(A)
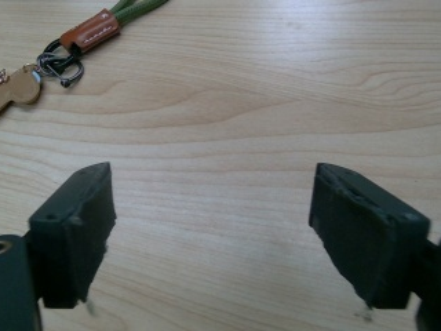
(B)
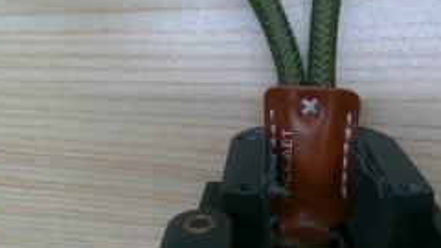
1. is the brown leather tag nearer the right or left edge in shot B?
right
